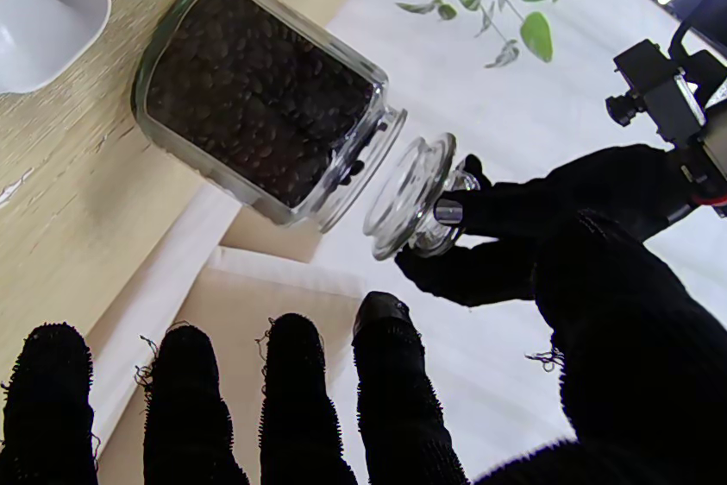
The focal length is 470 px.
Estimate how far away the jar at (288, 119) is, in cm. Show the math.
Real span: about 14.3 cm
Endpoints: (156, 30), (372, 175)
Span in the image = sqrt((372 - 156)^2 + (175 - 30)^2) = 260 px
Depth = focal length * real span / span in the image = 470 * 14.3 / 260 = 25.9 cm
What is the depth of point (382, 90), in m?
0.269
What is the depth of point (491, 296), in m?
0.310
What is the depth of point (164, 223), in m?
0.559
